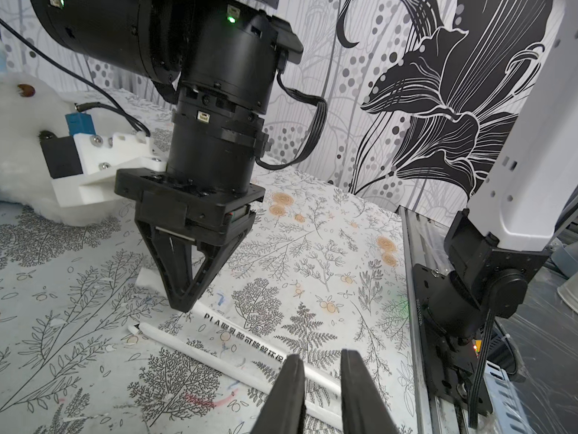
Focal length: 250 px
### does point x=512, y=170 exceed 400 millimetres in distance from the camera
no

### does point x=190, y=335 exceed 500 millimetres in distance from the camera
no

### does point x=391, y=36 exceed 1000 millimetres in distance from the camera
no

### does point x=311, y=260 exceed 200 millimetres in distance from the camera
yes

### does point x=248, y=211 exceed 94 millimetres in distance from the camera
yes

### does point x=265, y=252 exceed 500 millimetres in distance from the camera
no

